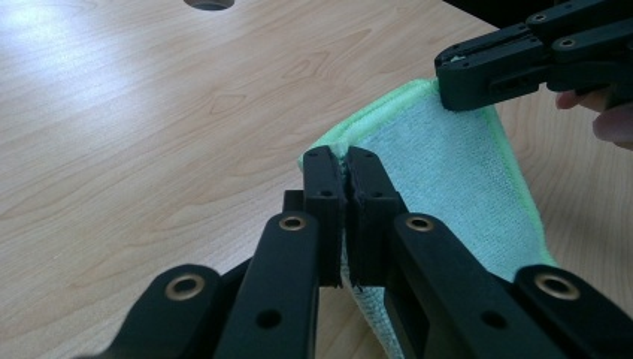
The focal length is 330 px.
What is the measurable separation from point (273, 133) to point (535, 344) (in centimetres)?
19.6

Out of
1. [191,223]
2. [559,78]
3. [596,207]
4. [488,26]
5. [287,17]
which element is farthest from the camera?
[488,26]

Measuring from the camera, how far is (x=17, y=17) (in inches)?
10.04

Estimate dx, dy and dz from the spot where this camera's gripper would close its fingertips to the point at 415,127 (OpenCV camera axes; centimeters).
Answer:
(3.8, -1.8, 3.3)

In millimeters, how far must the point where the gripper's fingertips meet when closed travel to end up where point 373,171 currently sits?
19

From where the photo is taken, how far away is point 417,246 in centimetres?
6.6

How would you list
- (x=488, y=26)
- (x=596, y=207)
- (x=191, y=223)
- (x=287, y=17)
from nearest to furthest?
(x=191, y=223), (x=596, y=207), (x=287, y=17), (x=488, y=26)

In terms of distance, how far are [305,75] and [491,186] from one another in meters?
0.171

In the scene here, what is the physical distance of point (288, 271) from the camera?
61mm

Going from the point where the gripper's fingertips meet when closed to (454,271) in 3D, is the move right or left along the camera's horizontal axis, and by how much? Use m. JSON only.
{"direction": "right", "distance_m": 0.021}

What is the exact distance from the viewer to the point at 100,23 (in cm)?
26.8

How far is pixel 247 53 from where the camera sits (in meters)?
0.275

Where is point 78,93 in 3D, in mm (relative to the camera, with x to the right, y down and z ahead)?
(-161, -58, 217)

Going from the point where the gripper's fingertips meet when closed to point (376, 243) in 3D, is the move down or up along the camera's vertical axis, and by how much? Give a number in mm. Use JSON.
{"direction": "down", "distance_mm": 21}

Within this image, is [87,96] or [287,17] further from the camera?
[287,17]

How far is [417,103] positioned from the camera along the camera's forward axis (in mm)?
143

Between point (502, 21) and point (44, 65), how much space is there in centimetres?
52.8

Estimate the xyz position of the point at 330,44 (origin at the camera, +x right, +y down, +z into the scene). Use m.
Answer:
(0.013, -0.128, 0.306)

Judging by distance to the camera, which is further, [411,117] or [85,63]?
[85,63]

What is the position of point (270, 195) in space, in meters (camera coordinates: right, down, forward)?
(-0.027, 0.009, 0.193)

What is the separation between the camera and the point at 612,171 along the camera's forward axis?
0.261 metres

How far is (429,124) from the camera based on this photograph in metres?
0.147

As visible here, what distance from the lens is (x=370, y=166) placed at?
95 millimetres

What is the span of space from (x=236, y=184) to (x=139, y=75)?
123mm

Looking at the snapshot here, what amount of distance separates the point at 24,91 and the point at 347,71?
232mm

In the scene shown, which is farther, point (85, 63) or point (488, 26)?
point (488, 26)

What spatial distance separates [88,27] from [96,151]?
13.9cm
